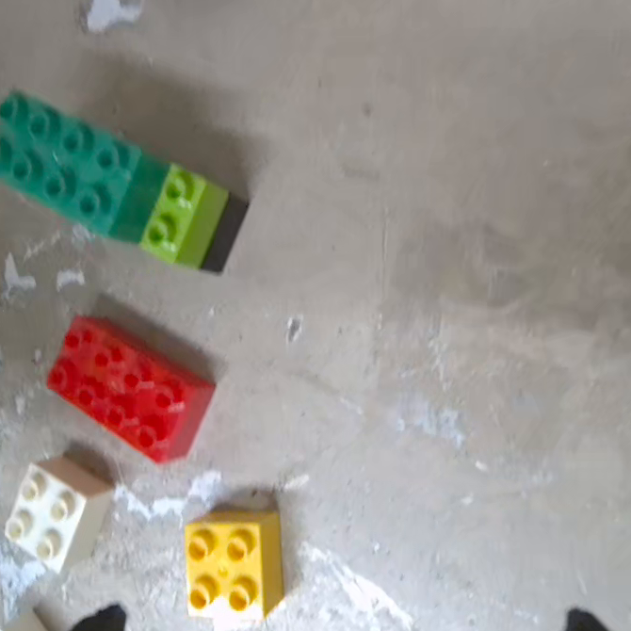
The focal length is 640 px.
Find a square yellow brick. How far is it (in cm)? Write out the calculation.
Location: (233, 540)
Endpoints: (188, 568), (281, 564)
Apparent size = √((281 − 188)² + (568 − 564)²) = 93 px
True size ≈ 3.5 cm
Depth = focal length × true size / apparent size = 640 × 3.5 / 93 = 24.1 cm
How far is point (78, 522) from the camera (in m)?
0.259
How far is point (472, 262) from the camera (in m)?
0.239
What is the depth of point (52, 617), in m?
0.281
